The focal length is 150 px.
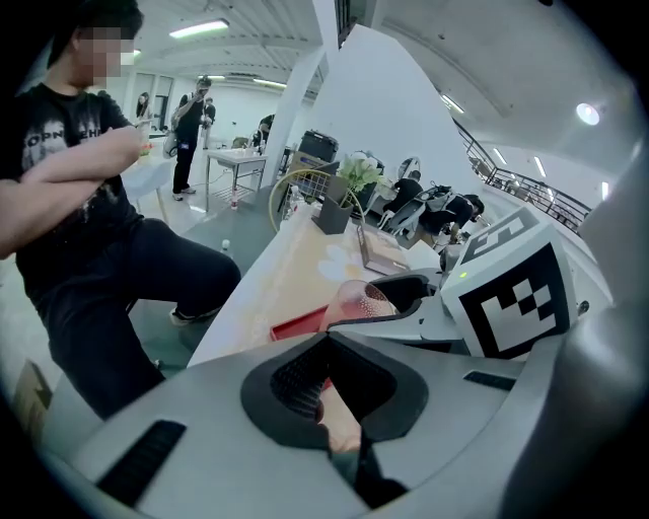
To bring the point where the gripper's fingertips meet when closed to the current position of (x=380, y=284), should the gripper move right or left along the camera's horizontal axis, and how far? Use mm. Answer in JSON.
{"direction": "right", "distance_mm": 66}

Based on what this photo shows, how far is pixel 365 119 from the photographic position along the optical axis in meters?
2.16

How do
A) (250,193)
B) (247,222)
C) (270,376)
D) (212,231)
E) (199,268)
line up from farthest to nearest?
(250,193)
(247,222)
(212,231)
(199,268)
(270,376)

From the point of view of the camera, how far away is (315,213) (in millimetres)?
520

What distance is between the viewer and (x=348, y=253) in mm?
425

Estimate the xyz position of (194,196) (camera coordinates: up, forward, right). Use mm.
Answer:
(912, 1753, -1924)

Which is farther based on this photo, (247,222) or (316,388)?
(247,222)

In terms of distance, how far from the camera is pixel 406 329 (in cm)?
9.5

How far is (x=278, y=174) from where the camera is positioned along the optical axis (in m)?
2.58

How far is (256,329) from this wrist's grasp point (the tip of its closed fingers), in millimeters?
141

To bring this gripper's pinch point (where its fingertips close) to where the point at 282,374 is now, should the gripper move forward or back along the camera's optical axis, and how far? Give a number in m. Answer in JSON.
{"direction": "back", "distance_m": 0.048}

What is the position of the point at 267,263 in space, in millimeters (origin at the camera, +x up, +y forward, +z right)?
(-10, 289, -113)

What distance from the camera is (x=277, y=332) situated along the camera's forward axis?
0.644 ft

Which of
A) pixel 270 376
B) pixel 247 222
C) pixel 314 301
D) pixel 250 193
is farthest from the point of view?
pixel 250 193

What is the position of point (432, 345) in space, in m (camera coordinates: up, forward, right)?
(-0.057, 0.080, 0.070)

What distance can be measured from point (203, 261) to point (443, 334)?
496mm

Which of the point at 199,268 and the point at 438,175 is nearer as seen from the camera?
the point at 199,268

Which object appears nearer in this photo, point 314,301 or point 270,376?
point 270,376

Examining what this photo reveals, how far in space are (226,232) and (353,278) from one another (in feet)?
4.58

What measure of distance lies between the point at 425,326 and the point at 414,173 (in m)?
3.40

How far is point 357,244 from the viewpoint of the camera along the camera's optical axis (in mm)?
484

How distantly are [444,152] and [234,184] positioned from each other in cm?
397.6

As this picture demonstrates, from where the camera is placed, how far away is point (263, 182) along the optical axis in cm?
217.5

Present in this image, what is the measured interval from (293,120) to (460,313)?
2.73m

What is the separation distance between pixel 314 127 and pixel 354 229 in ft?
9.30

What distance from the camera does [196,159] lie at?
2.00 meters

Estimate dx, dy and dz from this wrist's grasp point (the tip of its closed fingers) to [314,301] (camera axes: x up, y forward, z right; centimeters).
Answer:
(-2.5, 15.8, -2.6)
